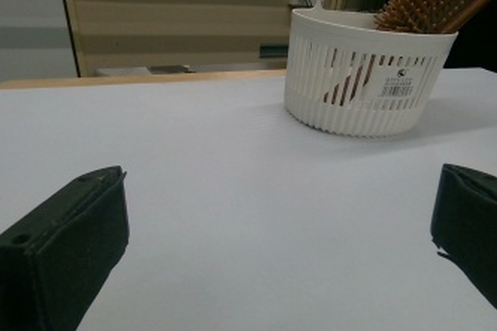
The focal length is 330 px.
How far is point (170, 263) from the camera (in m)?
0.175
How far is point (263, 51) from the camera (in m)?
1.576
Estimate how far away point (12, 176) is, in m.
0.227
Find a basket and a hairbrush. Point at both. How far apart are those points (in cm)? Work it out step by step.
Basket: at (364, 70), depth ≈ 27.7 cm
Hairbrush: at (435, 5), depth ≈ 30.9 cm
Difference across the image ≈ 10.8 cm
Depth difference = 30.9 - 27.7 = 3.2 cm
Total distance = √(difference across the image² + depth difference²) = √(10.8² + 3.2²) = 11.3 cm
